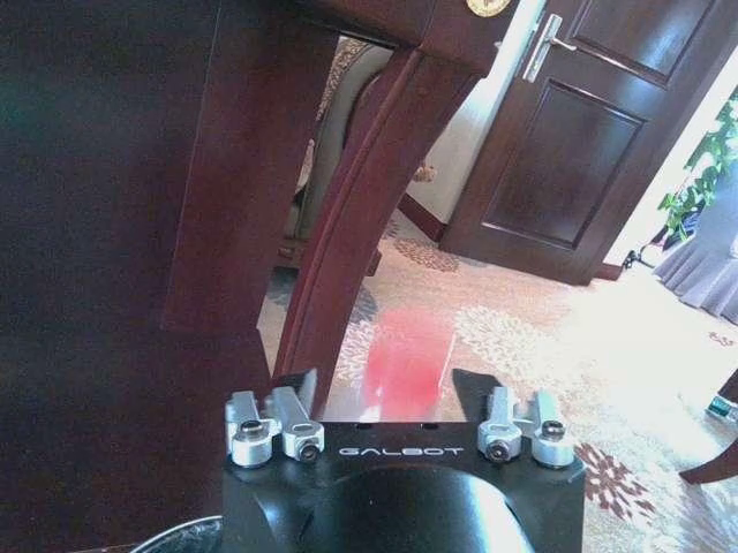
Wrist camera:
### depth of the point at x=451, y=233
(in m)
In this image, the depth of the point at x=451, y=233 is roughly 1.90 m.

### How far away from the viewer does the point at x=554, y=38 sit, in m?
The camera sees the point at x=554, y=38 at a depth of 1.58 m.

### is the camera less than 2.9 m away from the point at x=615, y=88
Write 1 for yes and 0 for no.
1

